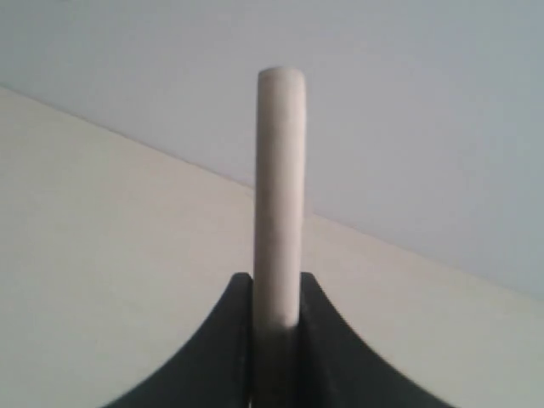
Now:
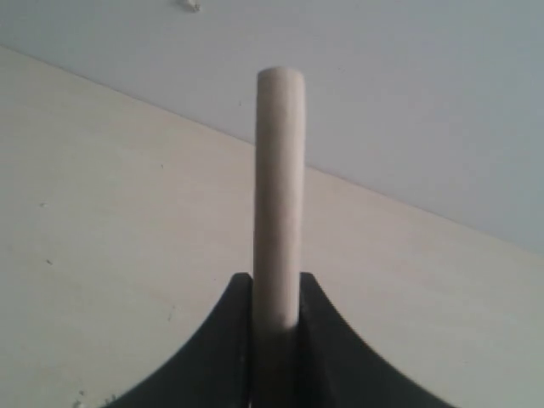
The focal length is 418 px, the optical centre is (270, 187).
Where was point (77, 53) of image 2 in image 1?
out of view
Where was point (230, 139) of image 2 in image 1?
[129, 145]
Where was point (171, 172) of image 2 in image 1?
[27, 190]
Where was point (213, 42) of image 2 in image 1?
[98, 37]
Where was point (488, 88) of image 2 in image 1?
[408, 103]
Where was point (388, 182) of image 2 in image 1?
[306, 198]
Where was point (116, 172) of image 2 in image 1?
out of view
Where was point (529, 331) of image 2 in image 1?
[425, 384]
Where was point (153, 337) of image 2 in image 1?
out of view
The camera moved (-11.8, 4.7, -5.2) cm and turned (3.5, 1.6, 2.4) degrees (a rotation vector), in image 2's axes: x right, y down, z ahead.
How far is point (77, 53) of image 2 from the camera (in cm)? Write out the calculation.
In image 1: out of view, so can't triangulate
Depth by eye ≈ 47.5 cm
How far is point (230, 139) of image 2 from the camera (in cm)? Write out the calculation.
In image 1: (129, 145)
Lens distortion: small
With the camera's turn undone = (129, 145) rotated by (-3.5, -1.6, -2.4) degrees = (115, 177)
Disparity in x = 115 - 230 = -115 px
Pixels from centre = 115 - 270 = -155 px
Depth = (focal length * move right - pixels from centre * move ahead) / disparity = (418 * (-11.8) - (-155) * (-5.2)) / (-115) = (-4932.4 - 806) / (-115) = -5738.4 / (-115) = 49.9 cm
